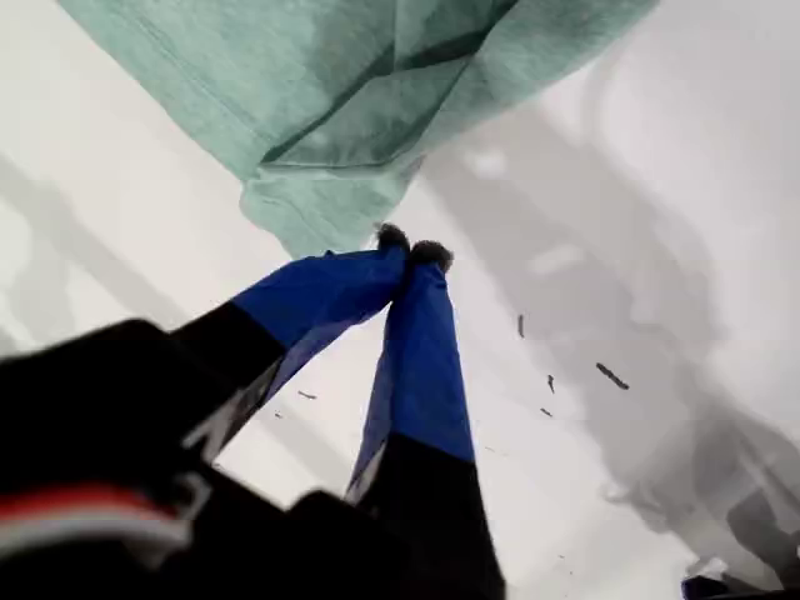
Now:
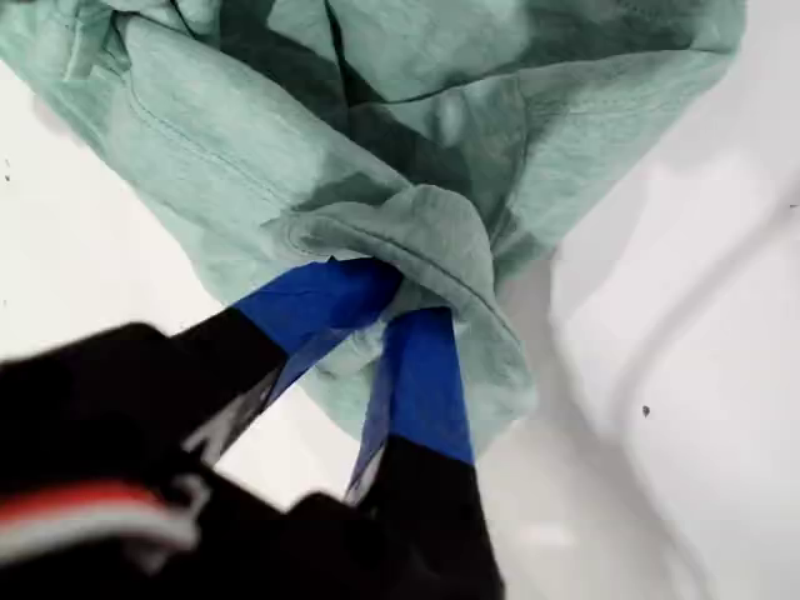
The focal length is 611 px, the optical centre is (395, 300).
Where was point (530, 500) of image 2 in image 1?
[650, 130]
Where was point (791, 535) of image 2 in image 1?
out of view
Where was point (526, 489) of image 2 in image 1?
[646, 117]
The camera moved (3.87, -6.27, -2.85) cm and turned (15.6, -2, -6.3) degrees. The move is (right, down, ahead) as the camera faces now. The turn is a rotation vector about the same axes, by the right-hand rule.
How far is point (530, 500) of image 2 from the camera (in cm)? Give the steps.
Same point in image 1: (650, 130)
Lens distortion: small
Without the rotation = (650, 130) rotated by (-15.6, 2, 6.3) degrees = (675, 328)
Shift in y = 328 - 500 = -172 px
Pixels from centre = 328 - 300 = 28 px
Depth = (focal length * move down - pixels from centre * move ahead) / shift = (611 * (-6.27) - 28 * (-2.85)) / (-172) = (-3830.97 - (-79.8)) / (-172) = -3751.17 / (-172) = 21.8 cm
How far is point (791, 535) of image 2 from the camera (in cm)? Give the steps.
Same point in image 1: out of view, so can't triangulate
Estimated depth ≈ 18.5 cm
